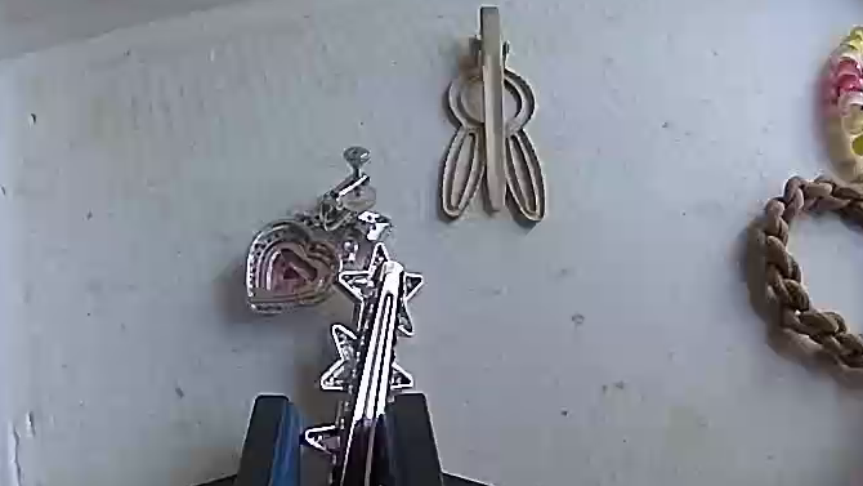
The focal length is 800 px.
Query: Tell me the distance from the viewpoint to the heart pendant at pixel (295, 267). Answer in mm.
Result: Estimated at 151 millimetres.
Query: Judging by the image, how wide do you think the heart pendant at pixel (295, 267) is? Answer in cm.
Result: Close to 1.8 centimetres.
